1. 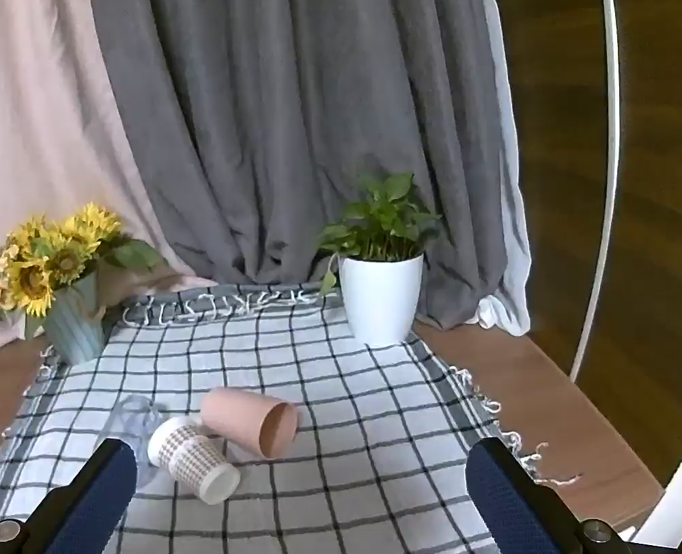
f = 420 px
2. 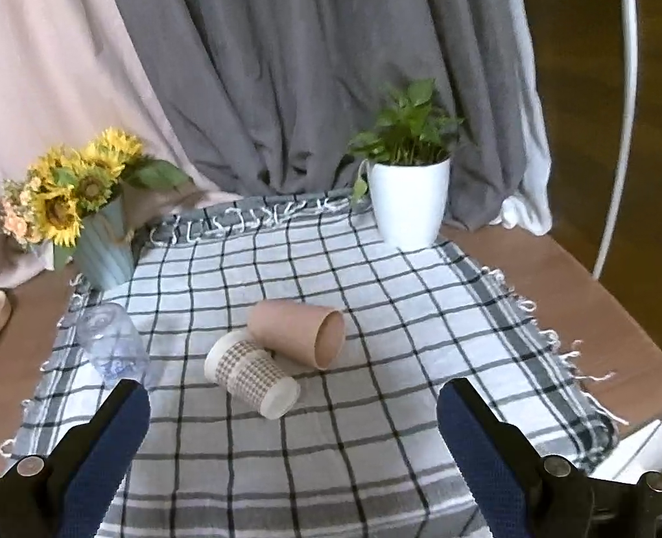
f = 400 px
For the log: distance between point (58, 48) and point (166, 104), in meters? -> Approximately 0.249 m.
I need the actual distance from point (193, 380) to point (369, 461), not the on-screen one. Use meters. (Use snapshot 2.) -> Approximately 0.244 m.
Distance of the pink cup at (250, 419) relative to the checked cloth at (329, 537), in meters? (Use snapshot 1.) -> Approximately 0.160 m.
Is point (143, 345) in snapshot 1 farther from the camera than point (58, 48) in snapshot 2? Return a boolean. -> True
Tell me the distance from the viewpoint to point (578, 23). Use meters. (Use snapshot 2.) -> Approximately 0.439 m.
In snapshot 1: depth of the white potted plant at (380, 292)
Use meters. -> Approximately 0.651 m.
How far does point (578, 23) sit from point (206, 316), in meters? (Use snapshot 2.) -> Approximately 0.739 m.
